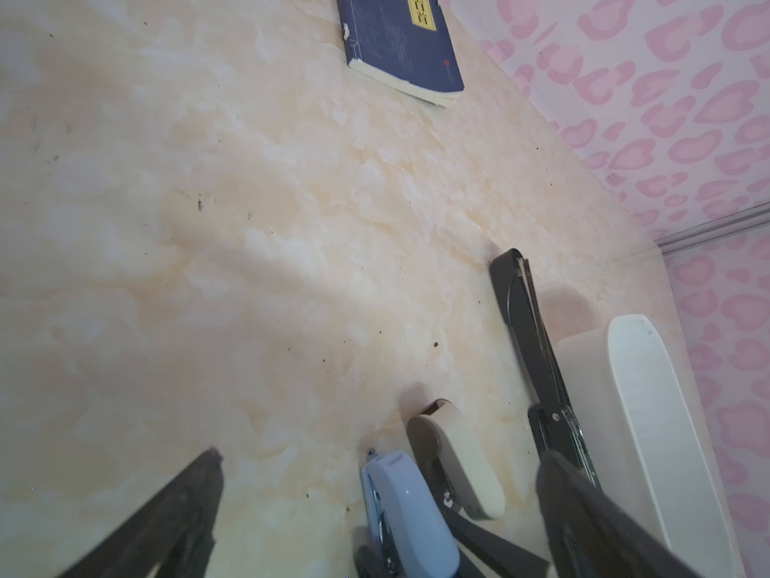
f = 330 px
Input: Can you confirm the blue stapler lies to the right of the end effector? Reply YES or NO.
Output: YES
Input: in the cam frame, jaws up or down toward the blue stapler
Output: down
Input: How far is the blue stapler beyond where the jaws currently end, along the gripper axis (metres)?
Output: 0.039
